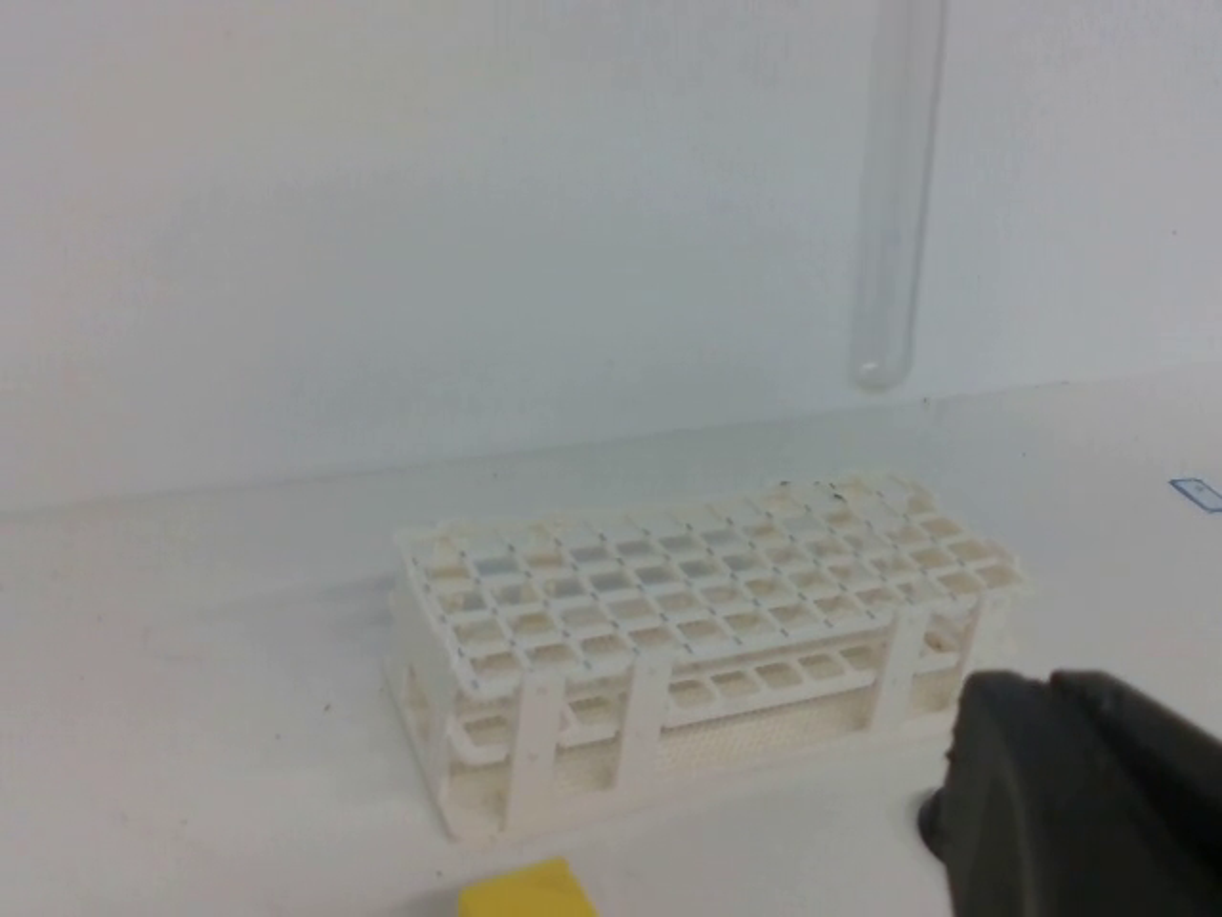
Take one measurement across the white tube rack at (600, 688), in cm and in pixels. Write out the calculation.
Physical span ≈ 24.2 cm
Opposite edges: (394, 690), (1003, 619)
Apparent span = √((1003 − 394)² + (690 − 619)²) = 613 px
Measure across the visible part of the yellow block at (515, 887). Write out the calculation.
Physical span ≈ 3.4 cm
Opposite edges: (470, 887), (579, 887)
Apparent span = 579 − 470 = 109 px
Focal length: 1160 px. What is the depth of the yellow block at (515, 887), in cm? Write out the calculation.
Distance from the camera = focal length × physical span / apparent span = 1160 × 3.4 / 109 = 36.2 cm
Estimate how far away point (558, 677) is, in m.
0.379
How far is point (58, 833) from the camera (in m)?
0.391
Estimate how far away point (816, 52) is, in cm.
61.0
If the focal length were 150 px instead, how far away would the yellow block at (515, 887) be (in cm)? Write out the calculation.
Distance from the camera = focal length × physical span / apparent span = 150 × 3.4 / 109 = 4.7 cm
